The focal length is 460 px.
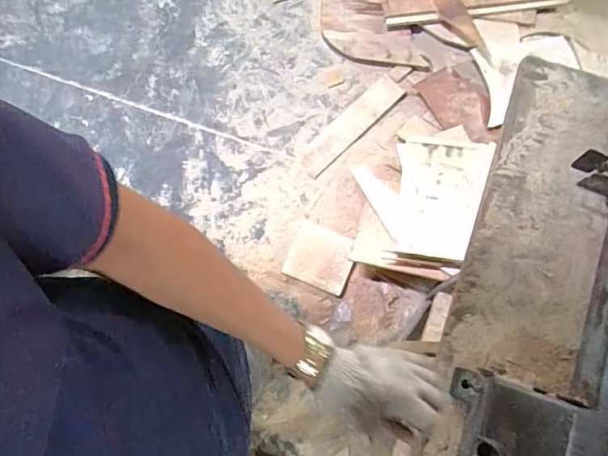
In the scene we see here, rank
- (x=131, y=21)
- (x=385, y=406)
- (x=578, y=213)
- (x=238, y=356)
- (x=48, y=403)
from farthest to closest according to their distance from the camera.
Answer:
(x=131, y=21) → (x=578, y=213) → (x=238, y=356) → (x=385, y=406) → (x=48, y=403)

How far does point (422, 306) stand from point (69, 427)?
3.660ft

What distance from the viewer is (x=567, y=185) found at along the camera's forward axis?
0.66 meters

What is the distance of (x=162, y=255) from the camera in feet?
1.27

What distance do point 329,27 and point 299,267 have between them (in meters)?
0.80

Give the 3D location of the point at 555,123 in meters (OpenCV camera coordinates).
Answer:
(0.373, -0.155, 0.687)

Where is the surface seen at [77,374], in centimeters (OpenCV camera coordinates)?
(-14.6, 9.5, 30.0)

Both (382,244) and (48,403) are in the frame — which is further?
(382,244)

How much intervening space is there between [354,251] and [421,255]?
0.19 meters

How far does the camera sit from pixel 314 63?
1.51 m

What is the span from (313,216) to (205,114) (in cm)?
49.8

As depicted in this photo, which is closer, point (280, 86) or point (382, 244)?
point (382, 244)

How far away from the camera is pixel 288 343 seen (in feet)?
1.51

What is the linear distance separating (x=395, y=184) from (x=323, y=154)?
243mm

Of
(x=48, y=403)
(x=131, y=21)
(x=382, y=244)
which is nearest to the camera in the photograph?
(x=48, y=403)

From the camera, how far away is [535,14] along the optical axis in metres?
1.45

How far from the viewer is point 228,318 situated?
436 millimetres

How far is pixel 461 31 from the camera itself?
4.635ft

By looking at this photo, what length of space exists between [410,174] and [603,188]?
2.401 feet

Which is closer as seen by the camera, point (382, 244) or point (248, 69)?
point (382, 244)

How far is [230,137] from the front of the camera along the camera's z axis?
1.49 metres

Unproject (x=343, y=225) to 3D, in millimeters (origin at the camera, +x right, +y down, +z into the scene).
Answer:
(117, -8, 1384)

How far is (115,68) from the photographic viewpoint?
5.131 ft
